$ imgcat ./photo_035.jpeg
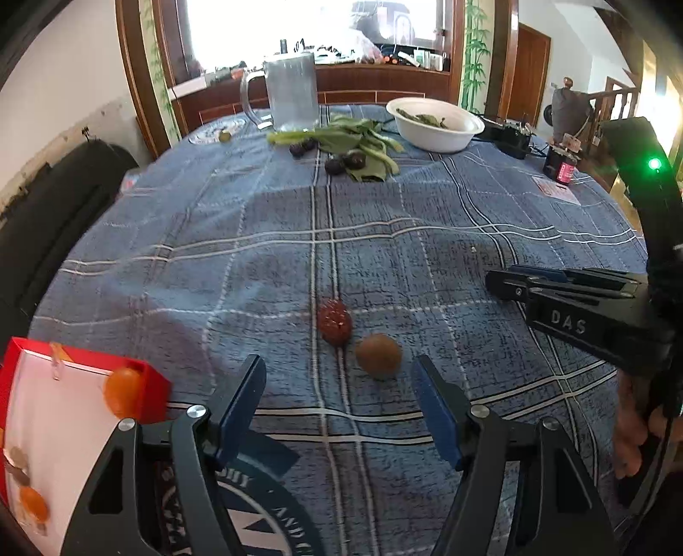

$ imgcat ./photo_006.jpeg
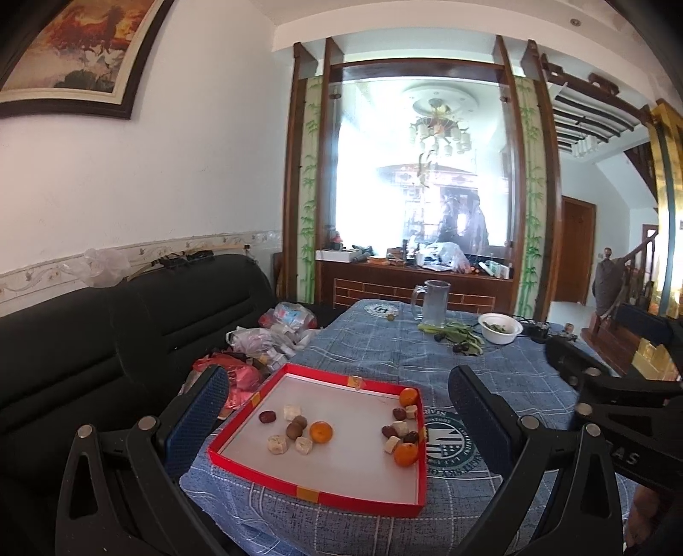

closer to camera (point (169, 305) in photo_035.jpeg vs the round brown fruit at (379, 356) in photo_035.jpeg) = round brown fruit at (379, 356) in photo_035.jpeg
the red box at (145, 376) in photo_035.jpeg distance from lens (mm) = 113
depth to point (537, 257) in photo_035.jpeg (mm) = 190
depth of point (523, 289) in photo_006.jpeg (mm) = 1361
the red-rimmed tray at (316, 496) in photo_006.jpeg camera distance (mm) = 216
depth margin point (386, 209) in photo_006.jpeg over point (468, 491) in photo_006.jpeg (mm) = 1384
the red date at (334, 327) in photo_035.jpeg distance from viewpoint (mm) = 150
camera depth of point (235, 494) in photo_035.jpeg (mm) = 99
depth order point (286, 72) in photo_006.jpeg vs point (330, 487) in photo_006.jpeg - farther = point (286, 72) in photo_006.jpeg
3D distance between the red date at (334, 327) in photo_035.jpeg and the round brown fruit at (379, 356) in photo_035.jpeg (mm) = 33
